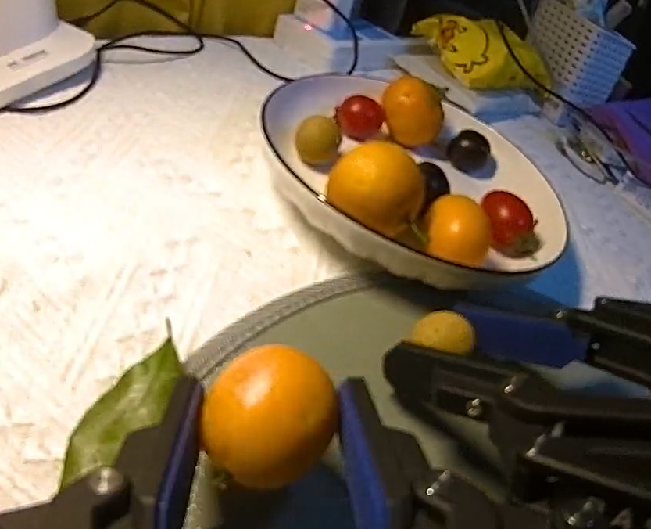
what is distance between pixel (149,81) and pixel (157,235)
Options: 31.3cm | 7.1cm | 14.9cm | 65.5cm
14.9cm
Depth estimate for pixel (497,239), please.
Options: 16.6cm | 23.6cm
23.6cm
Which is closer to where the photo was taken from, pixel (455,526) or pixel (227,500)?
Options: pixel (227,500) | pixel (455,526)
pixel (455,526)
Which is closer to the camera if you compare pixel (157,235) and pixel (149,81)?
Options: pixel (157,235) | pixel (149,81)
pixel (157,235)
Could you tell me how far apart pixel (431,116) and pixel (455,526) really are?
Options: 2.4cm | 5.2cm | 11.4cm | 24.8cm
24.8cm
